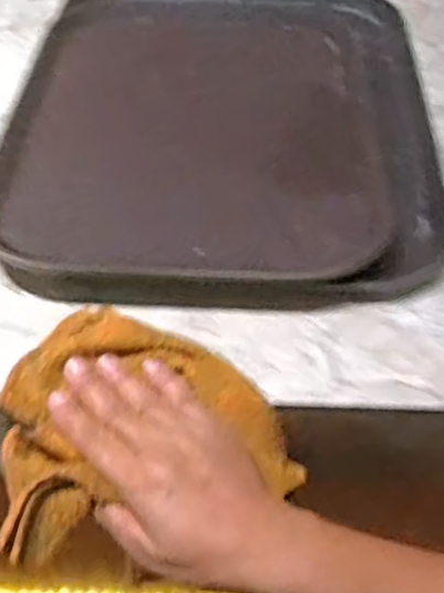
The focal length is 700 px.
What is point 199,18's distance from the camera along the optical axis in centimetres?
75.1

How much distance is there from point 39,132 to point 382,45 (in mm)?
376

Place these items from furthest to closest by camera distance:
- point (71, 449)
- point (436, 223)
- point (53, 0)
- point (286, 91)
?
1. point (53, 0)
2. point (286, 91)
3. point (436, 223)
4. point (71, 449)

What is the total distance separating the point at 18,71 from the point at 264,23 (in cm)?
26.3

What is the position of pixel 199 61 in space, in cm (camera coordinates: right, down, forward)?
(-2.1, -22.3, 68.0)

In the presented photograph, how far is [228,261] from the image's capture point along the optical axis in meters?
0.51

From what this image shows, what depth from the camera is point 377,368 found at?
0.46 m

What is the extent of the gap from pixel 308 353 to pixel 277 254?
8.2 cm

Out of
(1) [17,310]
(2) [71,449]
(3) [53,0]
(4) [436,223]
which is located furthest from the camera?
(3) [53,0]

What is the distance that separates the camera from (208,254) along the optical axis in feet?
1.69

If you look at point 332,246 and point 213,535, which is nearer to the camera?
point 213,535

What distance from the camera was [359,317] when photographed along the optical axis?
1.616 feet

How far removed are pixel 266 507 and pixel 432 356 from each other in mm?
165

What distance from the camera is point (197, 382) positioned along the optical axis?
1.440ft

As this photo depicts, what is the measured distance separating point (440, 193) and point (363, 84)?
160mm

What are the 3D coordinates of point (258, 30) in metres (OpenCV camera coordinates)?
(0.039, -0.279, 0.752)

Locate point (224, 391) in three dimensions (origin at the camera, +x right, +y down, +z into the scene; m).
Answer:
(0.001, 0.060, 0.438)

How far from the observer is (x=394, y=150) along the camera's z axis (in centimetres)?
62.6

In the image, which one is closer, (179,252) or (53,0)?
(179,252)

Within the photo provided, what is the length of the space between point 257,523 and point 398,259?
240mm

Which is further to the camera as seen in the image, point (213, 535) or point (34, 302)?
point (34, 302)

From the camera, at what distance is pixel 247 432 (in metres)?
0.43

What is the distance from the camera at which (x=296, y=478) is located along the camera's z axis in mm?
450
